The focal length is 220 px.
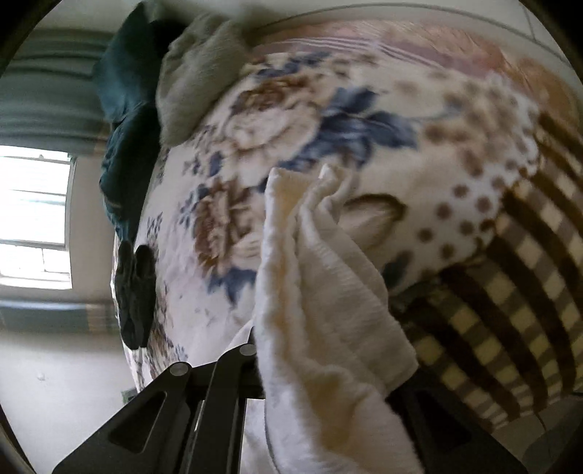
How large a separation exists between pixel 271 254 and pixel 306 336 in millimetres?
36

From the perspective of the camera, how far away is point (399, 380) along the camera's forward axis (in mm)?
63

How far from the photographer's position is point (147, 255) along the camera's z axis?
1.830ft

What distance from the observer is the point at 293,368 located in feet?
0.21

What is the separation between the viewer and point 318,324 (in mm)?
77

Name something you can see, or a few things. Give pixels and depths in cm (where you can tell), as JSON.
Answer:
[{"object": "grey towel", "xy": [197, 84]}, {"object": "dark teal cloth", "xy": [128, 109]}, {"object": "brown checked cover", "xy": [510, 310]}, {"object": "pants", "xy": [321, 292], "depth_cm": 8.2}]

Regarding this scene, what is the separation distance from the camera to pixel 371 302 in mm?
76

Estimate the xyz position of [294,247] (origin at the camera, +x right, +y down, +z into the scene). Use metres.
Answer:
(0.002, 0.000, 0.095)

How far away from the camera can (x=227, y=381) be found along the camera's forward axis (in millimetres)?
64

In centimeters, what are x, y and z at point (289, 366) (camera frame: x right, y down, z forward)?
(0.0, 3.8, 6.4)

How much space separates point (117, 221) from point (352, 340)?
1095mm

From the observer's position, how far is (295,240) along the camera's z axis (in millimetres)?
98

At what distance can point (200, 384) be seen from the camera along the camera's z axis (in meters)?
0.07

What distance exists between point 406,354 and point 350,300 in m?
0.03

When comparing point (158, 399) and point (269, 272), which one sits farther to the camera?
point (269, 272)

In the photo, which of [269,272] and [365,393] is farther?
[269,272]

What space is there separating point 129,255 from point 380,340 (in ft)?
2.10
